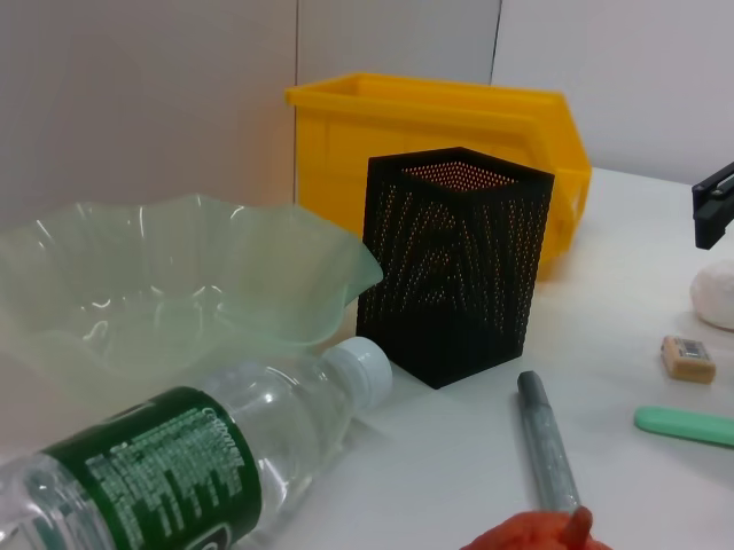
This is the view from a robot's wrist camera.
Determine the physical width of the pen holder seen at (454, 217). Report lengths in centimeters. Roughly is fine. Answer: About 9 centimeters across.
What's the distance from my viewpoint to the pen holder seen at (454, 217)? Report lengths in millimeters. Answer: Depth: 330 millimeters.
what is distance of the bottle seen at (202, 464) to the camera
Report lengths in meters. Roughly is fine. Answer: The bottle seen at (202, 464) sits about 0.22 meters away.
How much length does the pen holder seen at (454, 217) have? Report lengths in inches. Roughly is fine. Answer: Roughly 5 inches at its longest.
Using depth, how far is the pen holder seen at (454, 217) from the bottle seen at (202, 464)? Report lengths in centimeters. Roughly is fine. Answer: About 17 centimeters.
